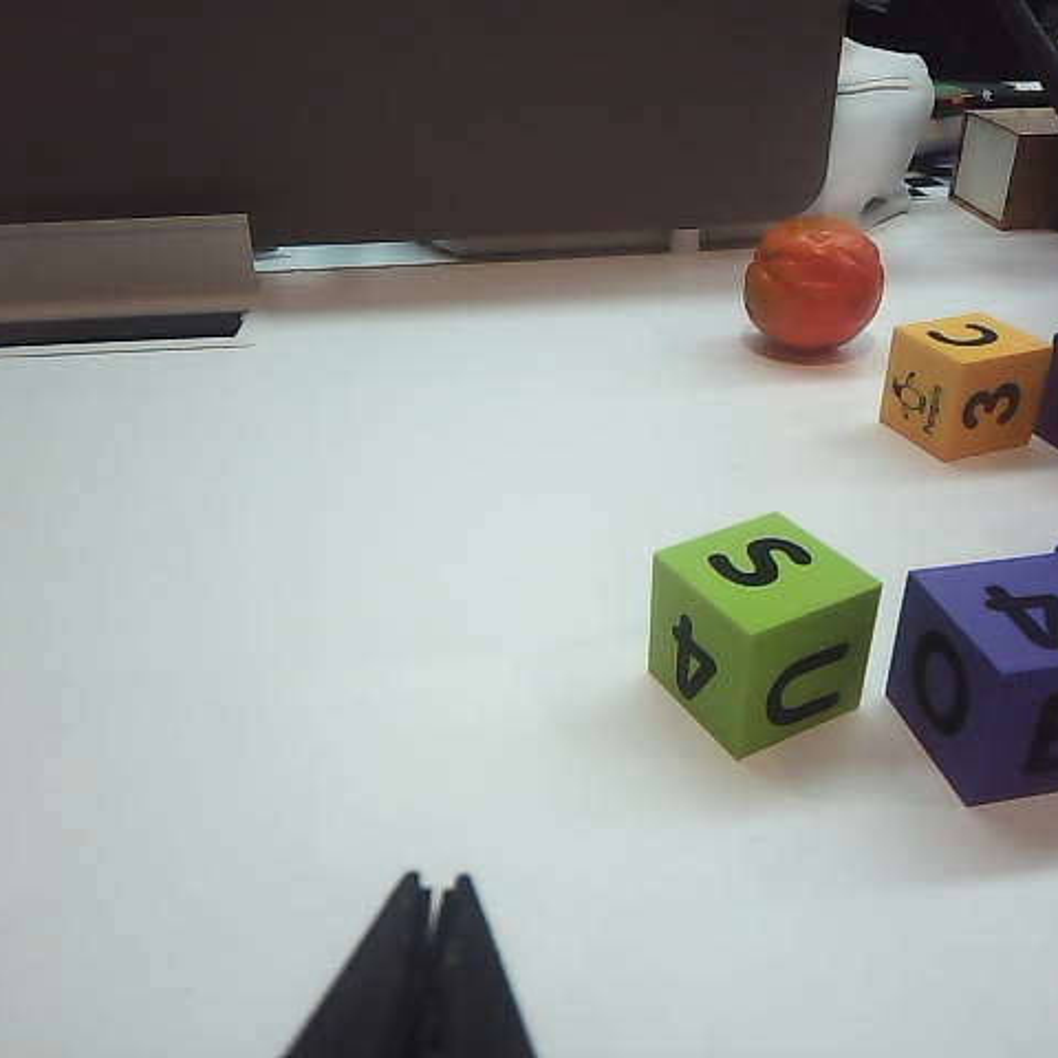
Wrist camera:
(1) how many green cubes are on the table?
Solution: there is one green cube.
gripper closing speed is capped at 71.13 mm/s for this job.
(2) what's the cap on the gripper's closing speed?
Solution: the closing speed is capped at 71.13 mm/s.
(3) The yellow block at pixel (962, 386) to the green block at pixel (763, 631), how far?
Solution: Roughly 22.9 cm in a straight line.
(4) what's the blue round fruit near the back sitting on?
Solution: the round fruit is orange-red, not blue, and it's on the white table.
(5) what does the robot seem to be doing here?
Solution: probably getting ready to pick up or sort objects on a table.
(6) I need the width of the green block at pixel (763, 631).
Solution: Roughly 8.2 cm.
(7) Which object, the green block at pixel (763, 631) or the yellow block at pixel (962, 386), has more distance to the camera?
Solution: That would be the yellow block.
